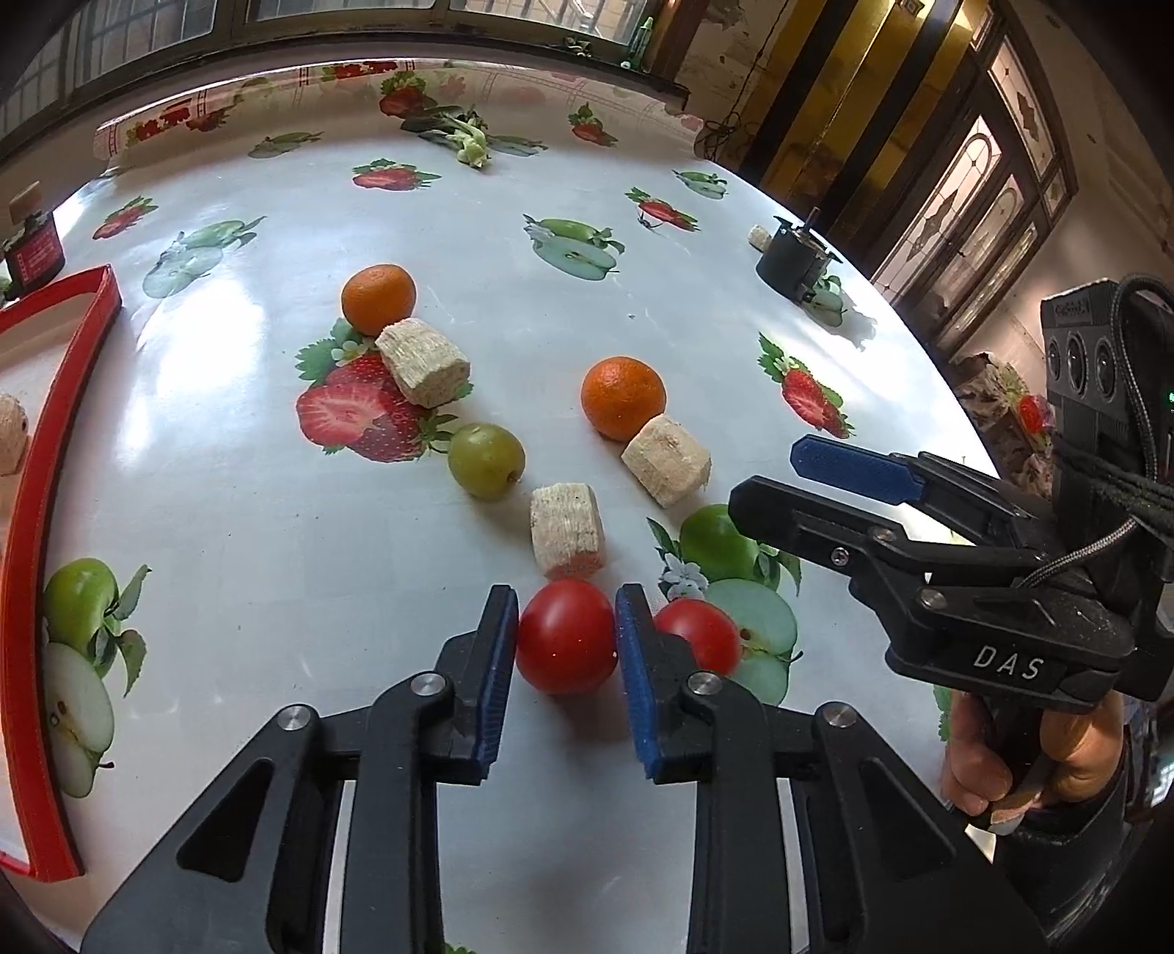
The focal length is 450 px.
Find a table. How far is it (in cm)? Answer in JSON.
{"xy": [660, 219], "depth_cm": 37.5}
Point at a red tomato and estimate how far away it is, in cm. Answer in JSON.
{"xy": [566, 635], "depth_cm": 11.6}
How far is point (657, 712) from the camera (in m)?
0.073
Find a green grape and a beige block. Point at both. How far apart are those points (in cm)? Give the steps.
Green grape: at (485, 461), depth ≈ 14.8 cm
Beige block: at (566, 529), depth ≈ 14.0 cm
Offset in the image plane ≈ 3.4 cm
Depth offset = 14.8 - 14.0 = 0.8 cm
Total distance = √(offset in the image plane² + depth offset²) = √(3.4² + 0.8²) = 3.5 cm
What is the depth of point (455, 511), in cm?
15.7
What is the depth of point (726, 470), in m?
0.207
